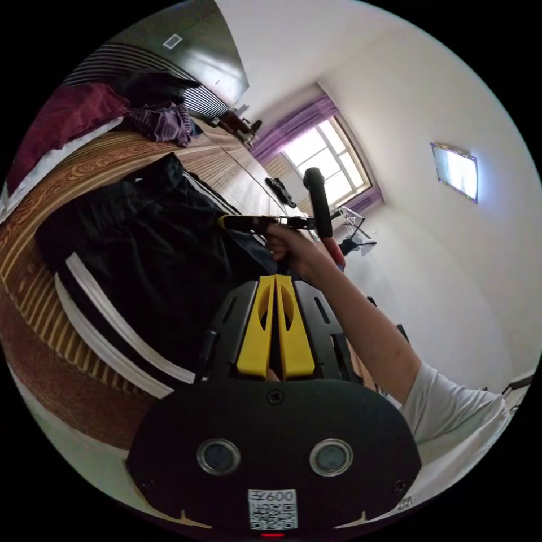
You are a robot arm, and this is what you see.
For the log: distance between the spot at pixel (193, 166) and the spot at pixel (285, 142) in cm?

555

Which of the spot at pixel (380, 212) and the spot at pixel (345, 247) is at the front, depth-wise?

spot at pixel (345, 247)

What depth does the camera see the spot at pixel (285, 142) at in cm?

430

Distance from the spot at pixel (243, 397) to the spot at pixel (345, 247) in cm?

542

